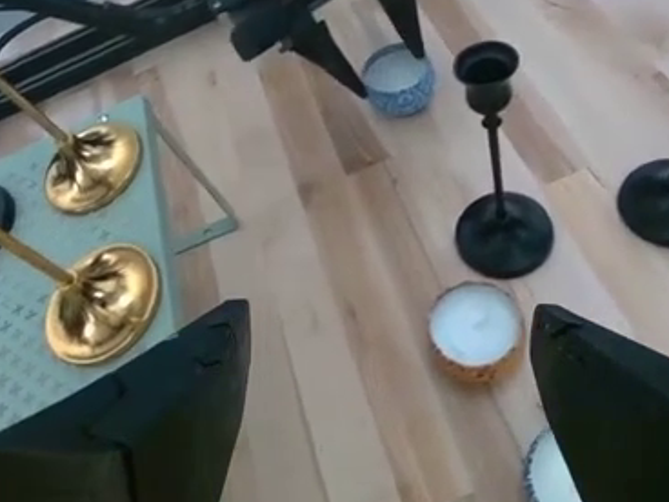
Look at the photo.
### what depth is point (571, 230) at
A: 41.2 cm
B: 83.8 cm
A

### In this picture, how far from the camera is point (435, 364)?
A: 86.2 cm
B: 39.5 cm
B

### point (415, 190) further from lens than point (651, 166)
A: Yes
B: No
A

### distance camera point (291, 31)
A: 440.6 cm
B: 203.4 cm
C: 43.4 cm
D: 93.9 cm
C

